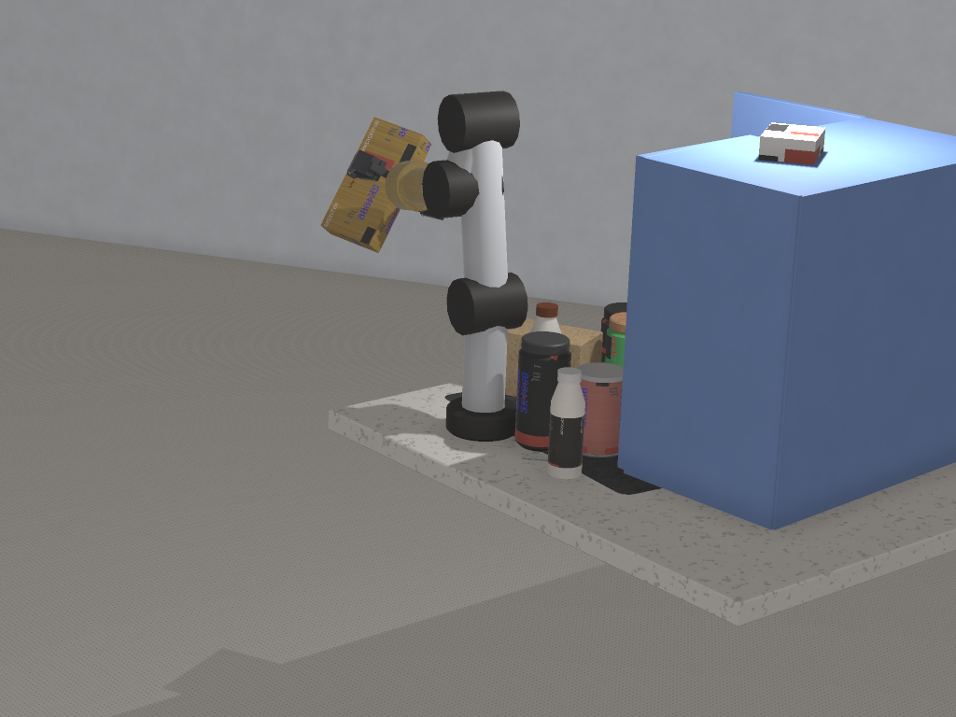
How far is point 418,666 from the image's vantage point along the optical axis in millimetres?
3643

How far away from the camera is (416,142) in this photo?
10.062 feet

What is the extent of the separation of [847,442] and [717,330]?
0.225 metres

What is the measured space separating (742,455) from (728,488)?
0.052m

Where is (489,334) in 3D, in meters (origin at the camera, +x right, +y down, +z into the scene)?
(0.015, -0.031, 2.833)

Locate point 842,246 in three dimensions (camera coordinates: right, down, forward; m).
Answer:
(0.434, -0.134, 2.551)

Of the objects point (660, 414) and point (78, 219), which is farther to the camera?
point (78, 219)

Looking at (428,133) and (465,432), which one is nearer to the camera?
(465,432)

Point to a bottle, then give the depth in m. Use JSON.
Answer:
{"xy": [567, 426], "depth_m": 2.717}

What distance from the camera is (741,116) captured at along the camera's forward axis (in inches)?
121.24

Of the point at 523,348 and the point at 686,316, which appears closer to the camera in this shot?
the point at 686,316

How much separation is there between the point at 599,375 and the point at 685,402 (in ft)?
0.547

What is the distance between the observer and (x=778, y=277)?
251.9 centimetres

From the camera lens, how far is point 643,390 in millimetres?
2713

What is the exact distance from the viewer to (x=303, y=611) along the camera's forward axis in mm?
3834

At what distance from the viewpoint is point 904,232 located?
2634 mm

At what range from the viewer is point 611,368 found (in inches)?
111.27

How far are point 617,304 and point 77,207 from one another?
3379mm
